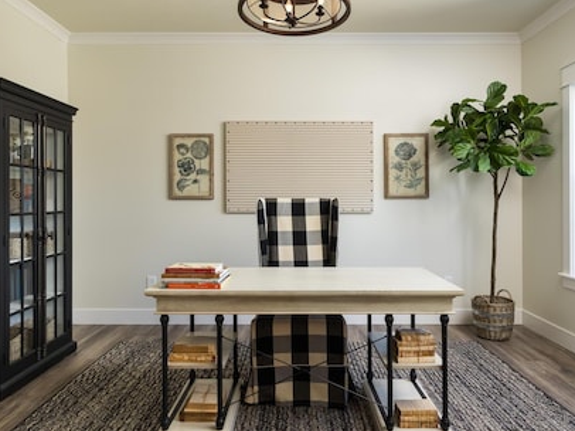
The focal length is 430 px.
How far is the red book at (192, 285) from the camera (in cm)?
196.4
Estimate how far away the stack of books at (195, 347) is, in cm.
204.5
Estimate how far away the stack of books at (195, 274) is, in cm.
197.9
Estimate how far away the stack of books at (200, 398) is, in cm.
207.8
